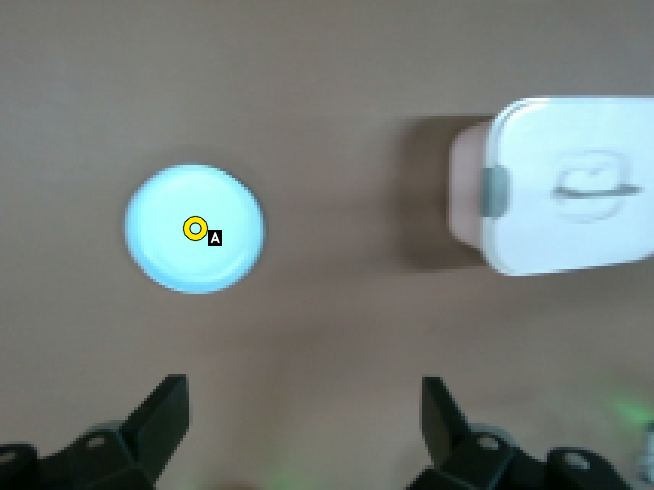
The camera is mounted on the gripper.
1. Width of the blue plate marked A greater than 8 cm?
Yep.
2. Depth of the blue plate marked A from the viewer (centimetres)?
About 58.0 cm.
